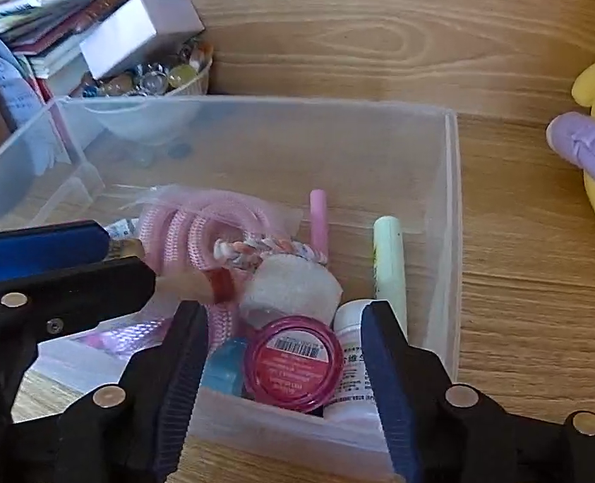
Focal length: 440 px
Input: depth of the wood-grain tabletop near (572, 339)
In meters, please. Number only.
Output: 0.186
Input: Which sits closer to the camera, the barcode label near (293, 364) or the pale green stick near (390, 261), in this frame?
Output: barcode label
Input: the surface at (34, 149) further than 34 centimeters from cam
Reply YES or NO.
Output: NO
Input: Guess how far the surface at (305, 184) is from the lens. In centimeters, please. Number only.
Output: 26.0
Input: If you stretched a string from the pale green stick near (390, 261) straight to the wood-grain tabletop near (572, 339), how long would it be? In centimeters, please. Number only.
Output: 10.6
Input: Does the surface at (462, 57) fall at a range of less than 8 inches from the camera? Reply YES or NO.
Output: NO
